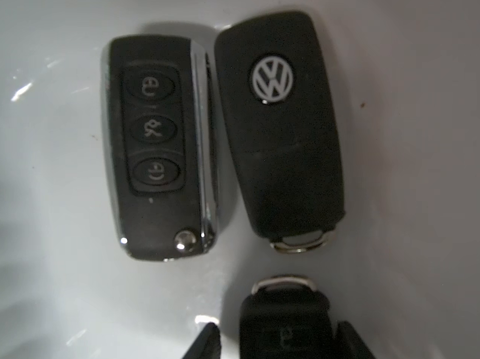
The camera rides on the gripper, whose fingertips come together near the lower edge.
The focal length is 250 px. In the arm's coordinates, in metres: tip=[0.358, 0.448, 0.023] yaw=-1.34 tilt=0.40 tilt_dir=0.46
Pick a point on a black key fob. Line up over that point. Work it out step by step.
Black key fob: pixel (270, 63)
Spot straight below the gripper: (268, 337)
Offset right in the picture ≈ 0.001 m
Offset up in the picture ≈ 0.087 m
Picture right, in the arm's axes = (cos(yaw), sin(yaw)) = (cos(-1.34), sin(-1.34)) = (0.229, -0.973)
Picture up, in the arm's axes = (-sin(yaw), cos(yaw)) = (0.973, 0.229)
Move = offset right × picture right + offset up × picture up = 0.001 × (0.229, -0.973) + 0.087 × (0.973, 0.229) = (0.085, 0.019) m
Target = tip + move = (0.358, 0.448) + (0.085, 0.019) = (0.443, 0.467) m
Length of the move = √(0.085² + 0.019²) = 0.087 m
Lined up to begin with (within 0.02 m)? 0.087 ≥ 0.02, so no
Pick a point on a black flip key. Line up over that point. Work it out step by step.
Black flip key: pixel (285, 327)
Spot straight below the gripper: (268, 337)
Offset right in the picture ≈ 0.007 m
Offset up in the picture ≈ 0.014 m
Picture right, in the arm's axes = (cos(yaw), sin(yaw)) = (cos(-1.34), sin(-1.34)) = (0.229, -0.973)
Picture up, in the arm's axes = (-sin(yaw), cos(yaw)) = (0.973, 0.229)
Move = offset right × picture right + offset up × picture up = 0.007 × (0.229, -0.973) + 0.014 × (0.973, 0.229) = (0.015, -0.004) m
Target = tip + move = (0.358, 0.448) + (0.015, -0.004) = (0.373, 0.444) m
Length of the move = √(0.015² + (-0.004)²) = 0.016 m
Lined up to begin with (within 0.02 m)? 0.016 < 0.02, so yes
